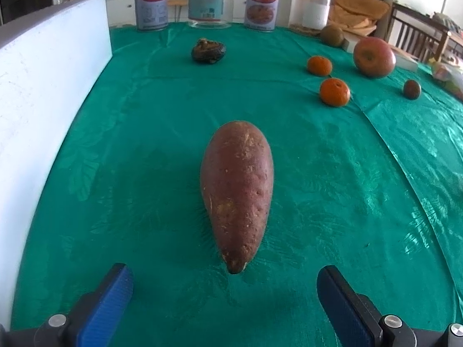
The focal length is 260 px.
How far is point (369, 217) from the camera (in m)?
0.148
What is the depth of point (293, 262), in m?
0.128
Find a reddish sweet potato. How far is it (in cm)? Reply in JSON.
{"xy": [237, 166], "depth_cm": 12.0}
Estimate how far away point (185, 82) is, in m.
0.249
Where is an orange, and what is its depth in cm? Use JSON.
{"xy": [334, 91], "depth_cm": 22.6}
